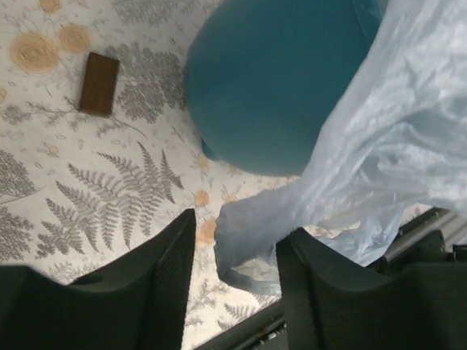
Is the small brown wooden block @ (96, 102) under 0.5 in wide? No.
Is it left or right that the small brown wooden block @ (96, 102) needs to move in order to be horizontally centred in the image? Right.
